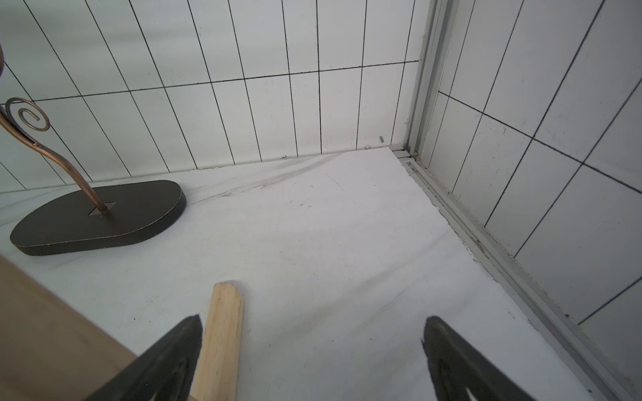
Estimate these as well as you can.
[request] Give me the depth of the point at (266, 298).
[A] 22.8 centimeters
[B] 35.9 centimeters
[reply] [A] 22.8 centimeters
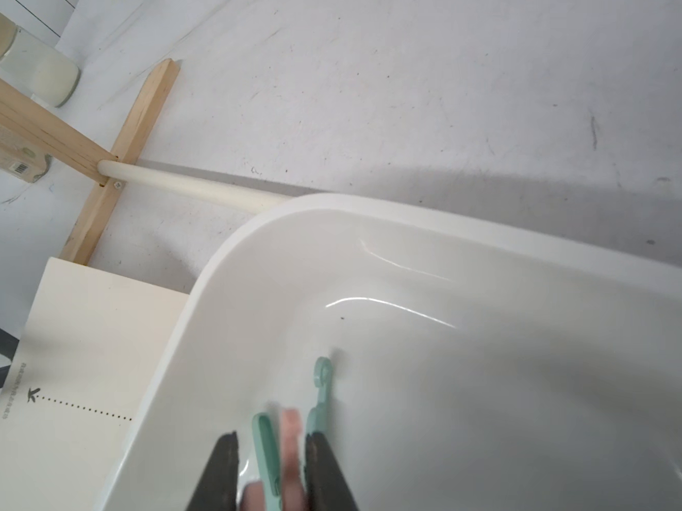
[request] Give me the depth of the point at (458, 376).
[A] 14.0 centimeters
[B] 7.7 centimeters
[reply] [A] 14.0 centimeters
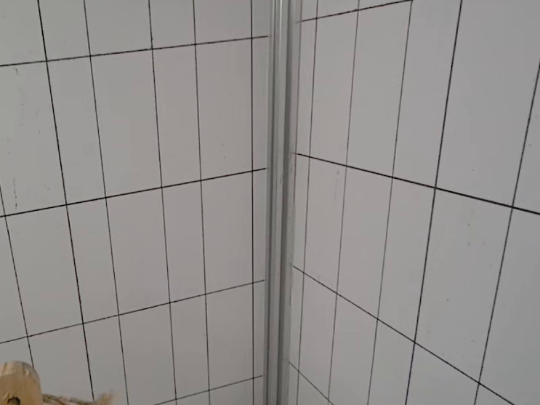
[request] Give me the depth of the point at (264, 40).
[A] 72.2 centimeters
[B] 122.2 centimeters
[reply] [A] 72.2 centimeters
